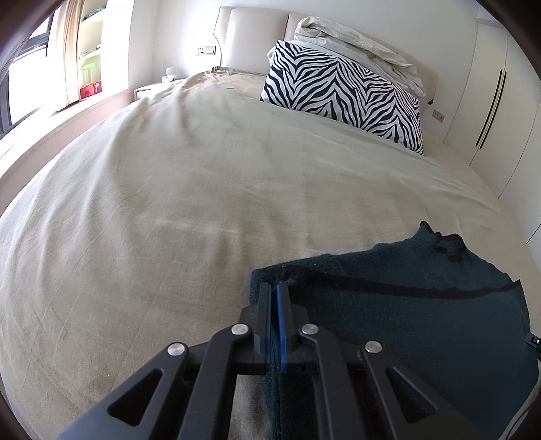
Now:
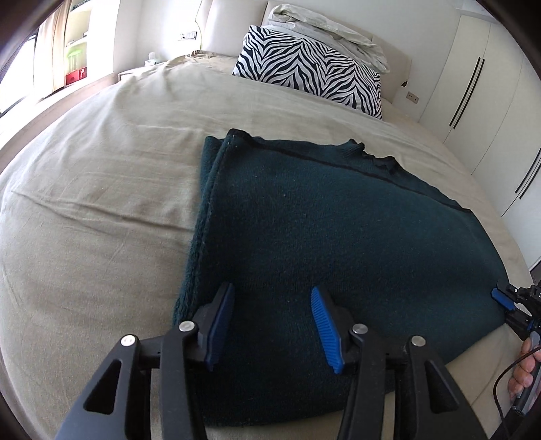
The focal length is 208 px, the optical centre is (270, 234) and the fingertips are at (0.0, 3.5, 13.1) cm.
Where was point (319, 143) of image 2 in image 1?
[392, 236]
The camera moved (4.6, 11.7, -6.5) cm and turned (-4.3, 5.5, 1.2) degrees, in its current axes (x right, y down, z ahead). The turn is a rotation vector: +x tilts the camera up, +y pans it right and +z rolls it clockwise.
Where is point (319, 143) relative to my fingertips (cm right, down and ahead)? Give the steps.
In image 1: (392, 236)
Lens distortion: too large to triangulate
Depth: about 28.6 cm
Right of the camera: about 7.3 cm
Down from the camera: about -13.7 cm
From the fingertips = (right, down, depth) - fingertips = (7.3, -13.7, 28.6) - (0.0, 3.5, 13.1) = (7.3, -17.2, 15.5) cm
Is that point where the fingertips would close? no
